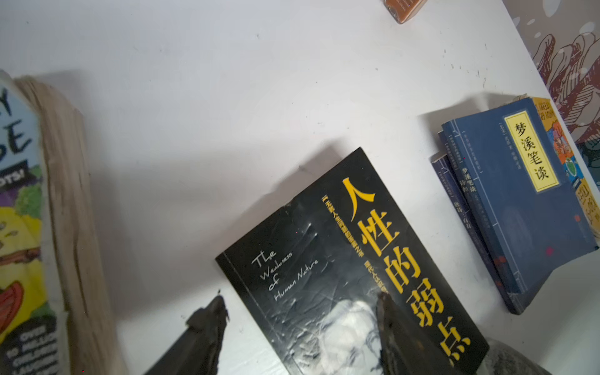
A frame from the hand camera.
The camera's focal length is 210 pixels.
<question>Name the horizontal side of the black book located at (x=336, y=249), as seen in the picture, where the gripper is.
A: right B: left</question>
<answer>B</answer>
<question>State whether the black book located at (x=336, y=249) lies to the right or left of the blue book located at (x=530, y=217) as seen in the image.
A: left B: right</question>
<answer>A</answer>
